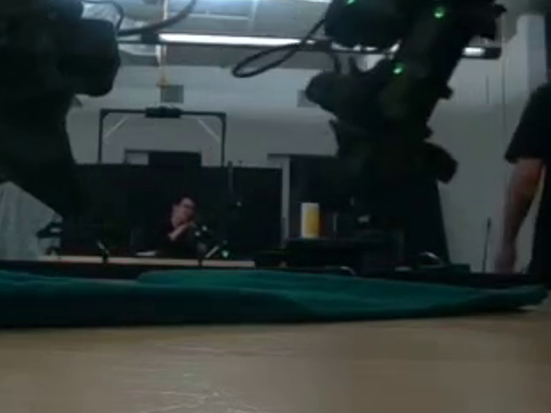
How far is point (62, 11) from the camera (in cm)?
29.7
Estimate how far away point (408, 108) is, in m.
0.514
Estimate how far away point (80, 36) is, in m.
0.323
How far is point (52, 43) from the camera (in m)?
0.364
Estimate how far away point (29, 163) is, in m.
0.337
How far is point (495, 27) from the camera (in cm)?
50.5
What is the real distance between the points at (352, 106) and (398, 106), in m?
0.073
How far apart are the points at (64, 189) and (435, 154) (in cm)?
37.8
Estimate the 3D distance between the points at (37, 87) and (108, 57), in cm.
6.5
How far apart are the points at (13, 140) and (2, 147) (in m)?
0.008
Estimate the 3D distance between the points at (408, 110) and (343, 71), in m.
0.077
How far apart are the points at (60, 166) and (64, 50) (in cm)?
8.0
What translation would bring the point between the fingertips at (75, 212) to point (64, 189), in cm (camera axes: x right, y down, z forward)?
-0.5, -1.4, -0.5
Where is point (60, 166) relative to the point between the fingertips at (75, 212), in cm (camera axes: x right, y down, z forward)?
-0.8, -2.8, -0.3
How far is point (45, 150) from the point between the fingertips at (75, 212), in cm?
4.1
